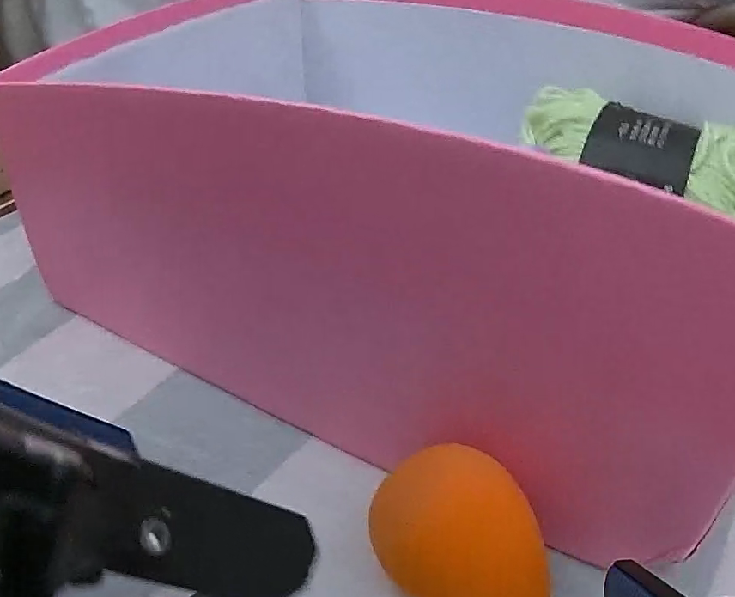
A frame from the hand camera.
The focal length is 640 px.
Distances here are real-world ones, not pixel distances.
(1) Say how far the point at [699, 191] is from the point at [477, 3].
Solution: 0.154 m
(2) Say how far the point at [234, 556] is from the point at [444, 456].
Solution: 0.064 m
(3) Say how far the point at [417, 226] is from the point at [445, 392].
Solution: 0.045 m
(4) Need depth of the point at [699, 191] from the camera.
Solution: 0.213 m
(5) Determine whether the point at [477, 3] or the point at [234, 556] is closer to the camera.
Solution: the point at [234, 556]
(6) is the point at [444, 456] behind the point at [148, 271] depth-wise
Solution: no
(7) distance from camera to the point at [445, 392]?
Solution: 0.154 m
